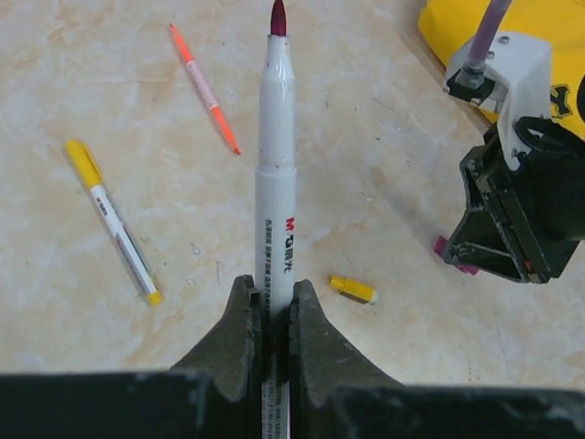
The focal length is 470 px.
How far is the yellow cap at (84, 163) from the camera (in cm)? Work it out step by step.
Physical size ≈ 4.0 cm
Edge pixels: (73, 140), (95, 185)
Size in pixels = √((95 - 73)² + (185 - 140)²) = 50 px
Depth = focal length × physical size / size in pixels = 470 × 4.0 / 50 = 37.6 cm
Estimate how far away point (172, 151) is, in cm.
37.8
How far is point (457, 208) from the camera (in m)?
0.423
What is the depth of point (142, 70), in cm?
39.4
